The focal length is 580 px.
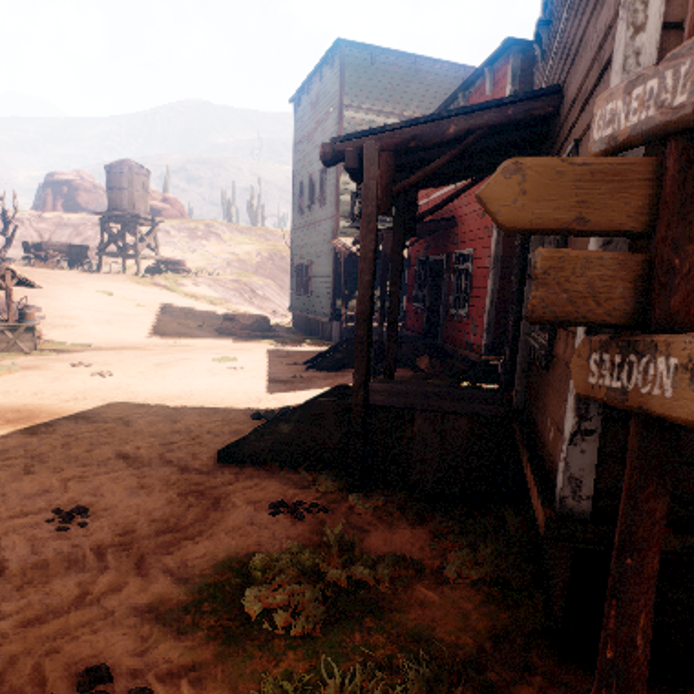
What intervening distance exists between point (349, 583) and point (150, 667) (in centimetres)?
158

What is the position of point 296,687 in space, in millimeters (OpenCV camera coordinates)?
(-272, 1849, 2969)

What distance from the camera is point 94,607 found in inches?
156

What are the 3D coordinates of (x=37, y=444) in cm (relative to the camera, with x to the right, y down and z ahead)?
(-410, 134, 791)

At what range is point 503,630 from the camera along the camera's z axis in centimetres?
365

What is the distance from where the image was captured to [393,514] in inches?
232

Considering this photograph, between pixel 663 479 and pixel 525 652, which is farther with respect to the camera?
pixel 525 652

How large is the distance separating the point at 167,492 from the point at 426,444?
2872 millimetres

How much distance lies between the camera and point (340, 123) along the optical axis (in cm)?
2357

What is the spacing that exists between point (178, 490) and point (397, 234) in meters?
4.50

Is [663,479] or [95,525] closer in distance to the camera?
[663,479]

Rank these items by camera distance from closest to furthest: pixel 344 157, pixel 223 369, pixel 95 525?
1. pixel 95 525
2. pixel 344 157
3. pixel 223 369

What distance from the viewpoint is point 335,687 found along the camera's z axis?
287 cm

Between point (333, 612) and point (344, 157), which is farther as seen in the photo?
point (344, 157)

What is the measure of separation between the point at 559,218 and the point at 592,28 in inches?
110

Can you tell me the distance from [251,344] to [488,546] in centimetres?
1853

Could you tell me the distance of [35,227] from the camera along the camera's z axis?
55408 millimetres

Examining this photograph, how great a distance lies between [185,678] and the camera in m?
3.14

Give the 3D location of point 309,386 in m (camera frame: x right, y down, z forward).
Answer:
(-0.79, 0.92, 12.79)

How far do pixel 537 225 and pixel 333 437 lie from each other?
5.10 metres

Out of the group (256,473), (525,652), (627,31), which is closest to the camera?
(627,31)

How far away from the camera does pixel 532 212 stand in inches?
90.2

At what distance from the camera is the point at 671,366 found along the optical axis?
1806 mm
